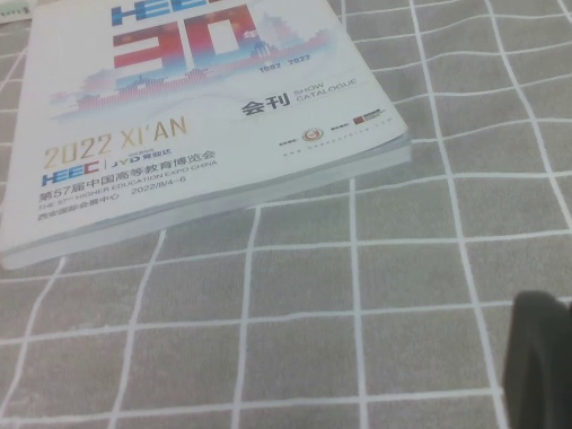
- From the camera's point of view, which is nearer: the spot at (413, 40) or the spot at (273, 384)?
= spot at (273, 384)
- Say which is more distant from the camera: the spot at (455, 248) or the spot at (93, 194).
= spot at (93, 194)
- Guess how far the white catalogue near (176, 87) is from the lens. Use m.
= 0.393
